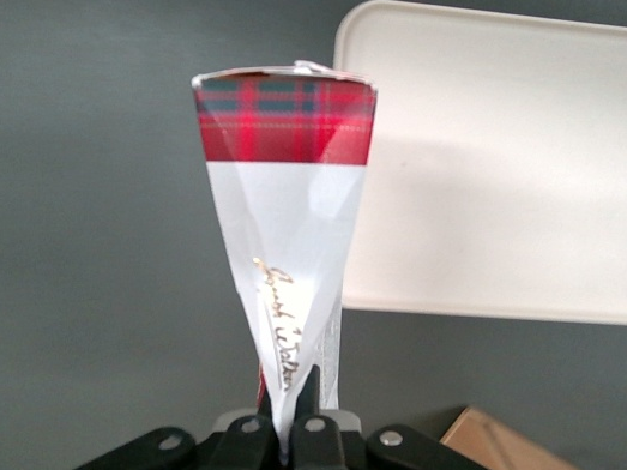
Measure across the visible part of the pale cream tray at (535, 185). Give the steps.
True size ≈ 27.3 cm
Opposite edges: (511, 317), (528, 17)
Apparent size = √((528 - 511)² + (317 - 17)²) = 300 px
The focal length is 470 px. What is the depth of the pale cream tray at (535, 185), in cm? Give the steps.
Depth = focal length · true size / apparent size = 470 · 27.3 / 300 = 42.8 cm
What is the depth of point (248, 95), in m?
0.118
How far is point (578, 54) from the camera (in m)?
0.393
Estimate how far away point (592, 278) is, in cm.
45.1
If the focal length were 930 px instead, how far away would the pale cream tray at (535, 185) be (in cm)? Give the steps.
Depth = focal length · true size / apparent size = 930 · 27.3 / 300 = 84.6 cm
